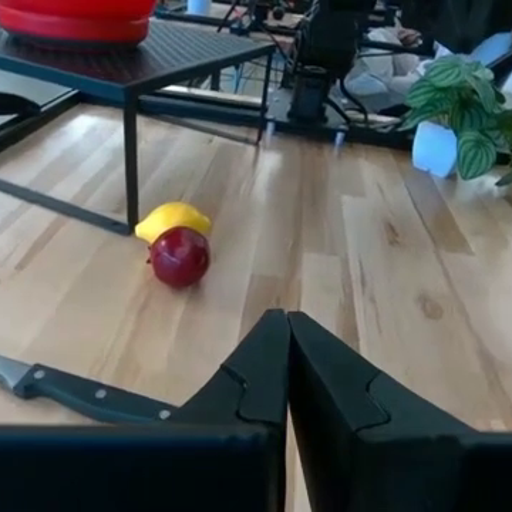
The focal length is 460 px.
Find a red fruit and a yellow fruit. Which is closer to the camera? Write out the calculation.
Red fruit: pixel (178, 251), depth ≈ 35.5 cm
Yellow fruit: pixel (175, 214), depth ≈ 40.1 cm
Depths: 35.5 < 40.1
Closer: red fruit
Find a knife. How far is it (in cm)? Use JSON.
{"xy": [100, 400], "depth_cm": 25.9}
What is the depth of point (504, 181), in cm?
63.9
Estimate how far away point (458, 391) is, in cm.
30.9
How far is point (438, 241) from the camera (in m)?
0.495
